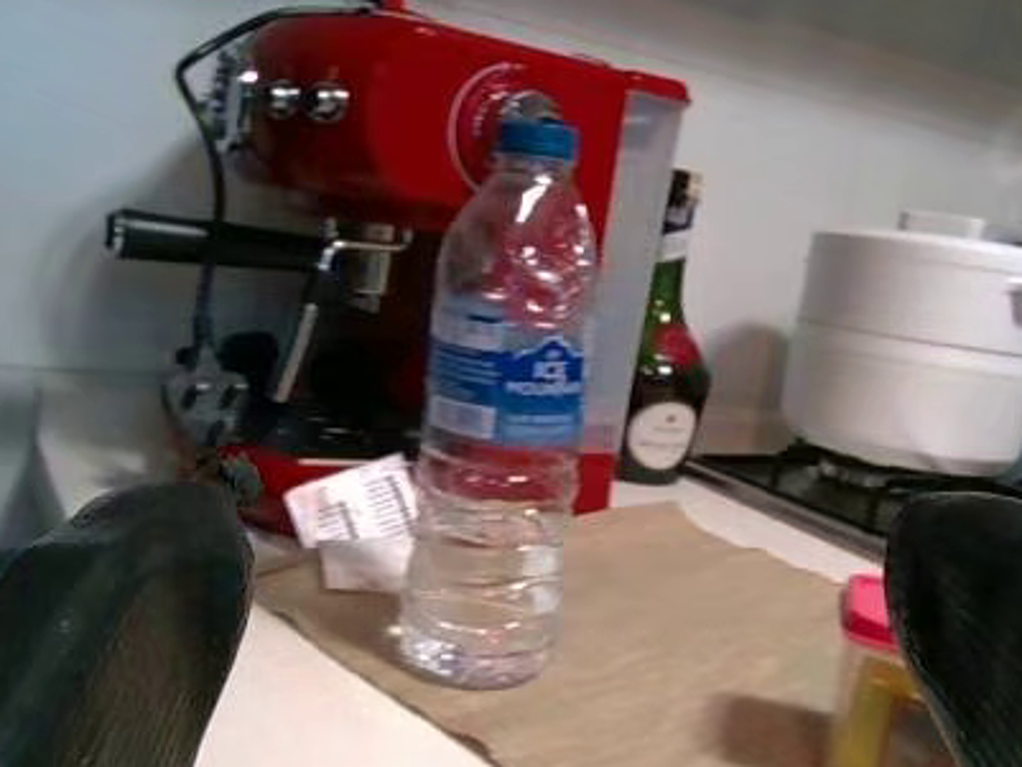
[request] What is the true length of the bottle near (495,475), not its size in pixels?
[reply] 21.5 cm
[request] Width across the bottle near (495,475), please.
[reply] 5.8 cm
[request] Depth to the red espresso machine, please.
[reply] 51.4 cm
